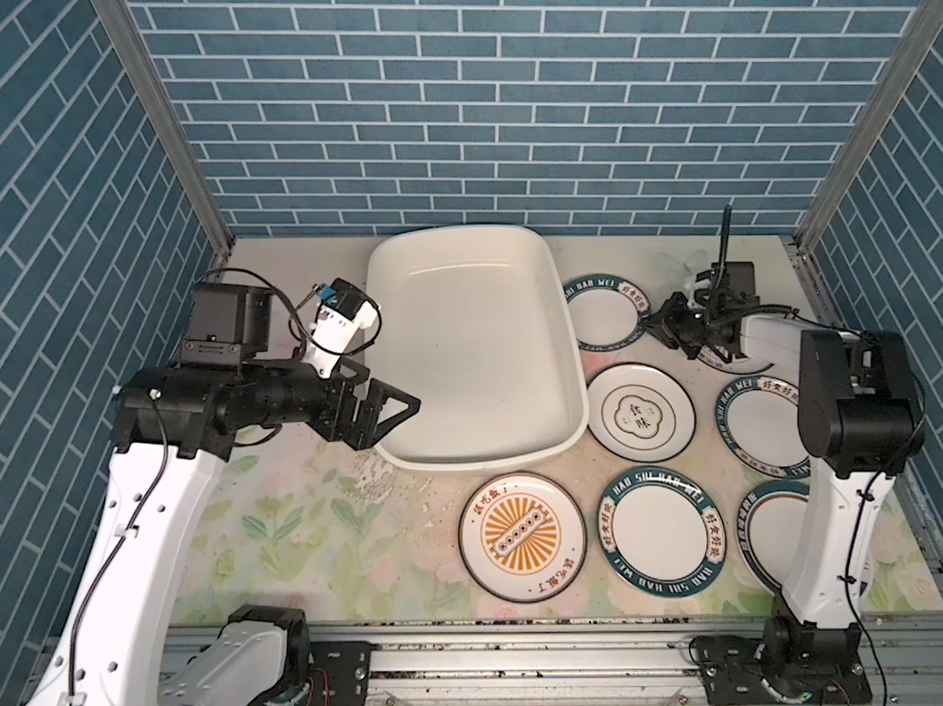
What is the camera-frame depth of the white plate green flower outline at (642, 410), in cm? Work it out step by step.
Opposite edges: (642, 359), (642, 462)
Physical span ~ 17.3 cm
Apparent span = 462 - 359 = 103 px
Focal length ~ 610 px
Distance = focal length * physical span / apparent span = 610 * 17.3 / 103 = 102.5 cm
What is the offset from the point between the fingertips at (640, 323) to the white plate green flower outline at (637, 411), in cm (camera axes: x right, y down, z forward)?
-2.4, 13.8, -8.3
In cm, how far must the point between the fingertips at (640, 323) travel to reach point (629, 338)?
4.1
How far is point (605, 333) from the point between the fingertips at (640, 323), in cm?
6.3
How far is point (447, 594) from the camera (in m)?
0.82
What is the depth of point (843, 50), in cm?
96.5
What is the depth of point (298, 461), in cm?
93.4
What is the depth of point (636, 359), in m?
1.06
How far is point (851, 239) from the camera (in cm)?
113.8
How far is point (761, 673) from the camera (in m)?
0.74
